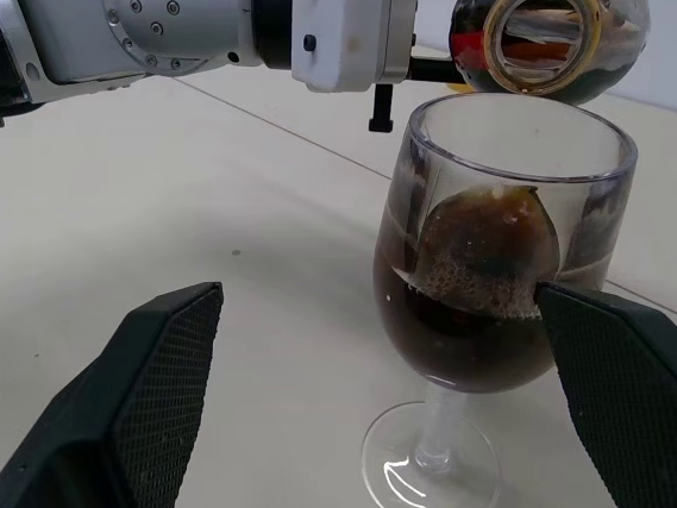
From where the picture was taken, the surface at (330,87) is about 171 mm away.
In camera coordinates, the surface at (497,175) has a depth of 125 mm.
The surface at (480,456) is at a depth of 243 mm.
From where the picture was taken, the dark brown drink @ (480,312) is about 139 mm away.
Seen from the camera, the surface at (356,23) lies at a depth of 160 mm.
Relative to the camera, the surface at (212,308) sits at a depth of 97 mm.
